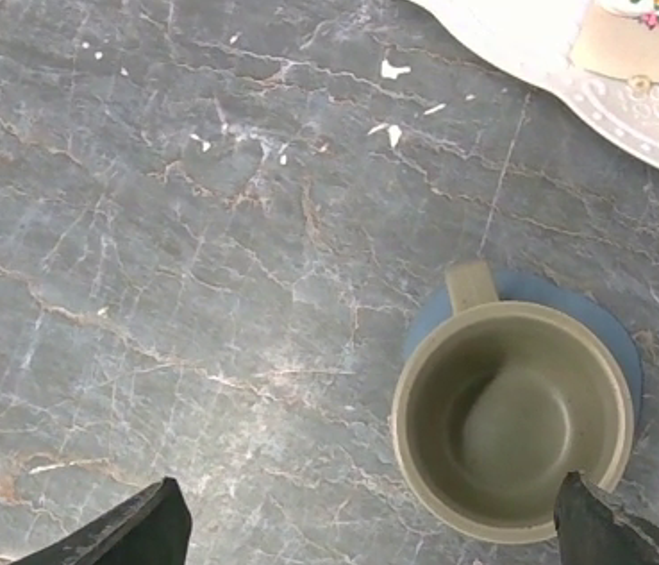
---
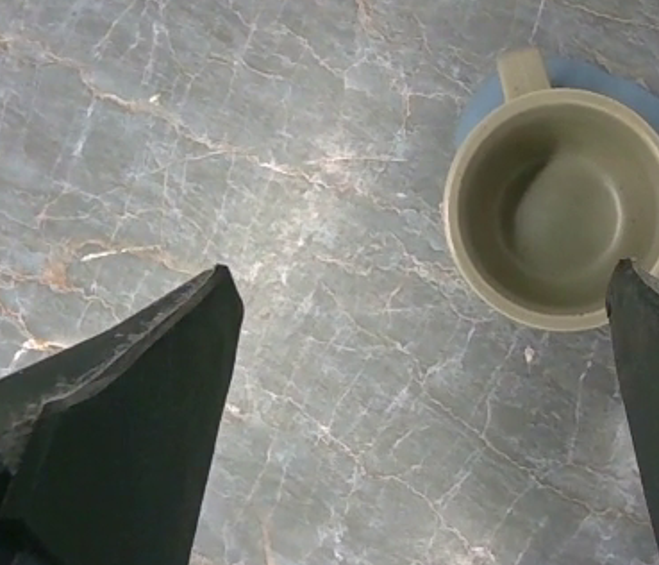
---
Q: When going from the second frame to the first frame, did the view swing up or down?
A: up
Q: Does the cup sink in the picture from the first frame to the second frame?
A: no
